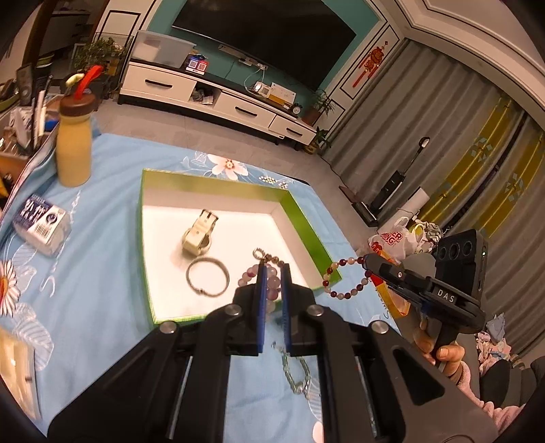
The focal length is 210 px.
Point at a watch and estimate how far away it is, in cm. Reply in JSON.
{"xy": [199, 235], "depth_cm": 24.6}
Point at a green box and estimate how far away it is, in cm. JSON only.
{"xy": [308, 228], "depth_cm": 36.9}
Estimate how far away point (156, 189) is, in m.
0.274
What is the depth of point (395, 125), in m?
1.986
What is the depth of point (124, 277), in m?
0.199
